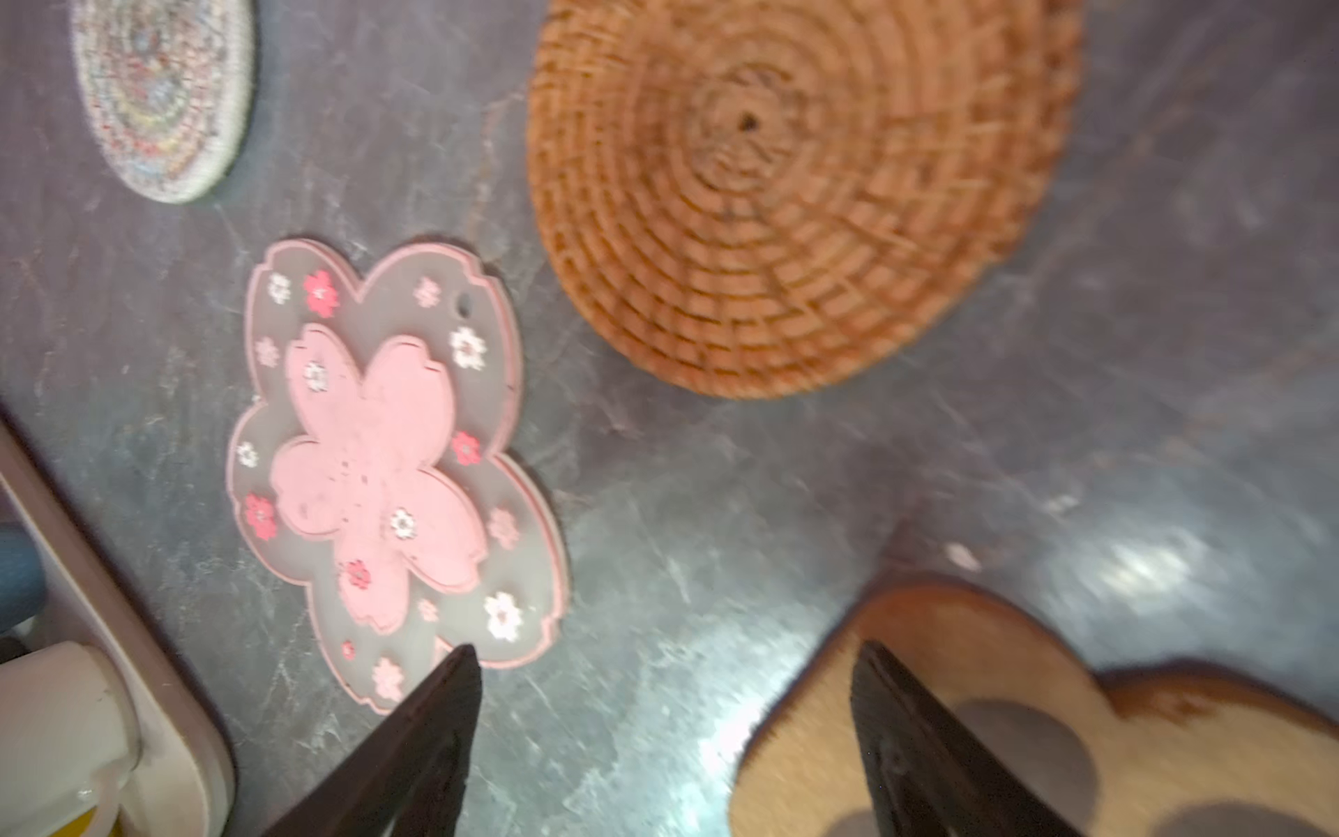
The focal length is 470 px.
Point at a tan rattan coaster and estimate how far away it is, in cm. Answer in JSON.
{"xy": [792, 164], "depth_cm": 9.3}
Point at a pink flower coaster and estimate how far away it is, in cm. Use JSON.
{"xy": [388, 510], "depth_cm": 15.5}
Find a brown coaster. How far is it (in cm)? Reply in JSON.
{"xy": [1174, 754], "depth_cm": 8.0}
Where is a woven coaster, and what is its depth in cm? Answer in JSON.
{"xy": [164, 56], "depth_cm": 16.2}
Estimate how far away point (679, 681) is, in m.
0.124
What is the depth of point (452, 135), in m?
0.129
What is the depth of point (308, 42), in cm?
14.4
